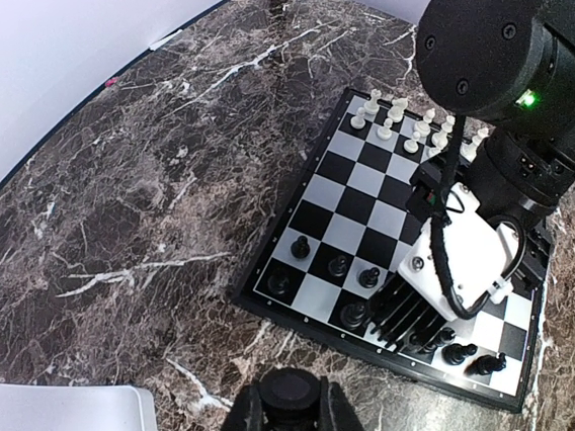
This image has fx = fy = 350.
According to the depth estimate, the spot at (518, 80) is 0.086 m from the camera.
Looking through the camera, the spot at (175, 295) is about 0.280 m away.
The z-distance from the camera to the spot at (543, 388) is 0.252 m.
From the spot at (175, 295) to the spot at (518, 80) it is 0.279 m.
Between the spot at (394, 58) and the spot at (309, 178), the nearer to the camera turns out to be the spot at (309, 178).
